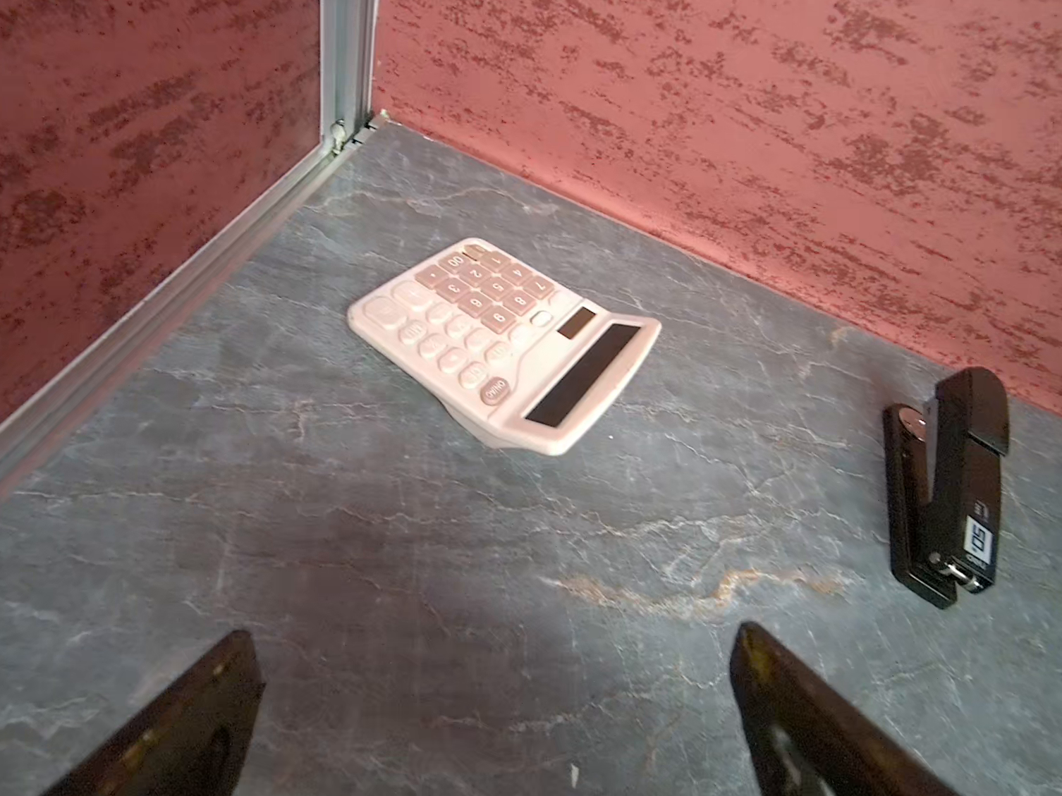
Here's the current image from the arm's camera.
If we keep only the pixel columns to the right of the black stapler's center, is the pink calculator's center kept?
no
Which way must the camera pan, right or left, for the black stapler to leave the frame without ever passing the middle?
left
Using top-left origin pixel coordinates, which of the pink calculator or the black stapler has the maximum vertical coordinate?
the black stapler
